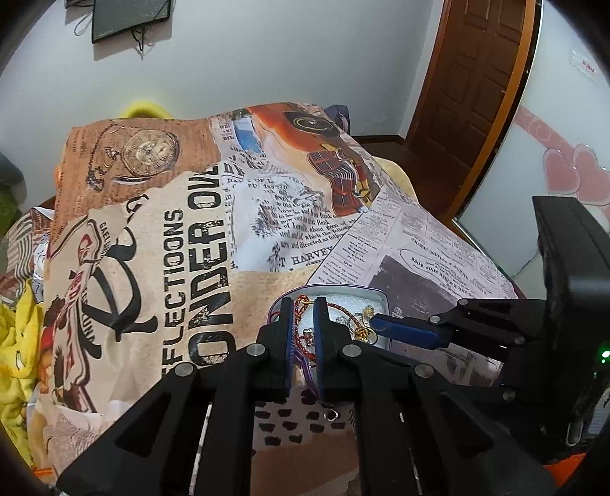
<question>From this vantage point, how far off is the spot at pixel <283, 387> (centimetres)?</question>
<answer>The depth is 6.7 cm.</answer>
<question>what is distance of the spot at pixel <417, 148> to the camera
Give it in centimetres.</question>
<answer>Looks like 182.8 cm.</answer>
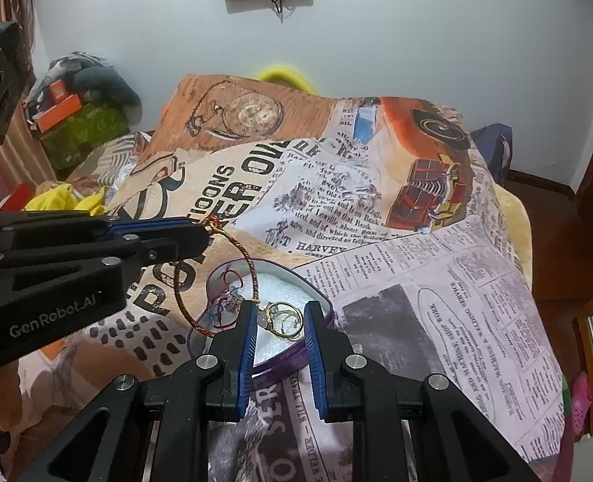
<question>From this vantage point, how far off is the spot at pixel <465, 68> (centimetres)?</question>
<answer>The depth is 94.8 cm.</answer>
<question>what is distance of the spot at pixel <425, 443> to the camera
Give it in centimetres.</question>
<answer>Looks like 5.3 cm.</answer>
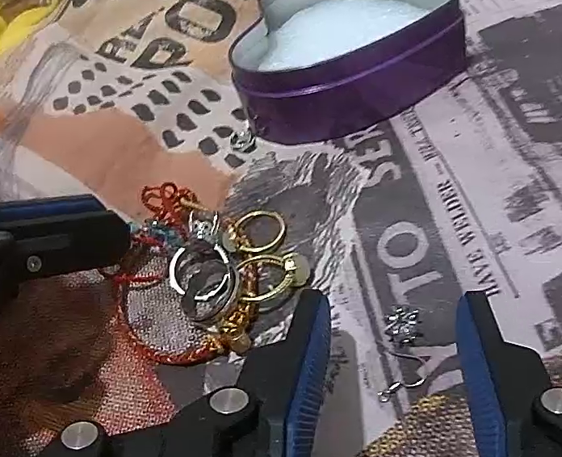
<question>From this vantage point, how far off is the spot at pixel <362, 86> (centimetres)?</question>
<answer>The depth is 18.1 cm.</answer>
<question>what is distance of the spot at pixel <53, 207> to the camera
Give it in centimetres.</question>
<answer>Looks like 15.5 cm.</answer>
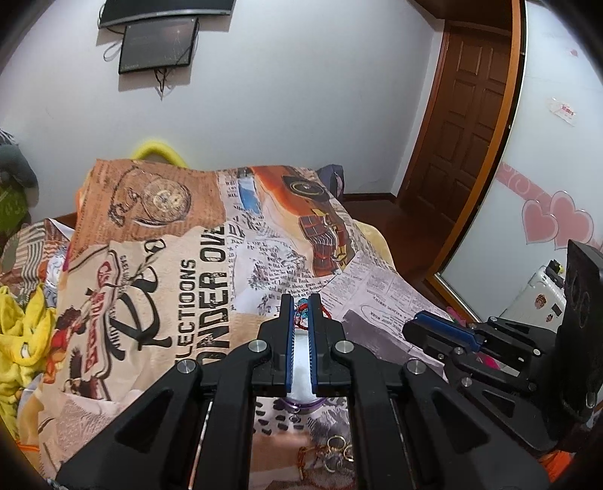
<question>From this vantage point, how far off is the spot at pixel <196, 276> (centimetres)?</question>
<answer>The depth is 30.6 cm.</answer>
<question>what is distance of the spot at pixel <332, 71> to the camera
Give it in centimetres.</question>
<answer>Looks like 119.8 cm.</answer>
